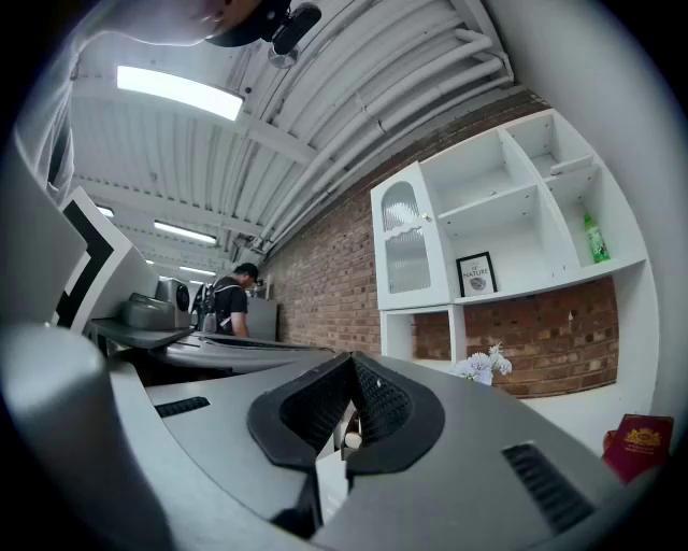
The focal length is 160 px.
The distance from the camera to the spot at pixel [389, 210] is 73 cm.
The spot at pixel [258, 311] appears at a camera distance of 206 cm.
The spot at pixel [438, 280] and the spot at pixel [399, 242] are 23 cm apart.
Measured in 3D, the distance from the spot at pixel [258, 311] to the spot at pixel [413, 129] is 266 cm.
